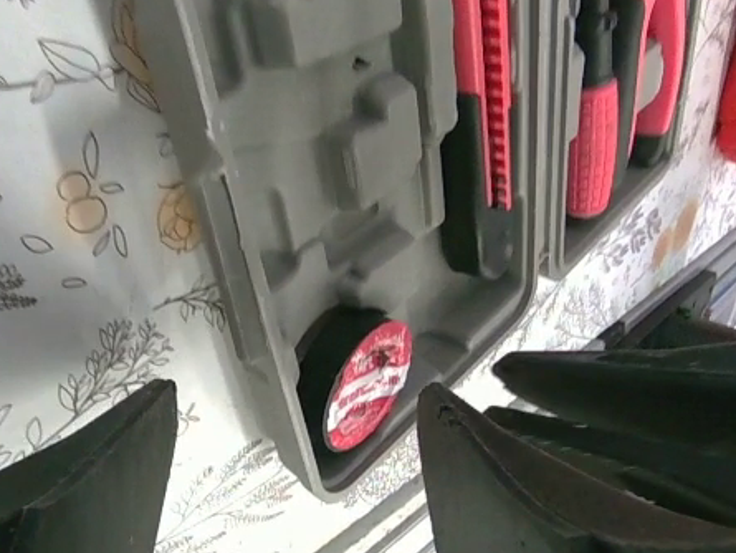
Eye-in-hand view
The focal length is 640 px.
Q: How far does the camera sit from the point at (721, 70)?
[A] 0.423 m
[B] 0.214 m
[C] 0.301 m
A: A
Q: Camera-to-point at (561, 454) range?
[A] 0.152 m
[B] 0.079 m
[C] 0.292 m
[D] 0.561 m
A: A
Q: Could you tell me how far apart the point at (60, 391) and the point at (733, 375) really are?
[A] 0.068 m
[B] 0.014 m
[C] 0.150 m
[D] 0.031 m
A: C
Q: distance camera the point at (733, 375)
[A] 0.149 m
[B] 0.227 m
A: A
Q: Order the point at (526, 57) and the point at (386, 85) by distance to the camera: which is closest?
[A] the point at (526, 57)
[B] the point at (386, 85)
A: B
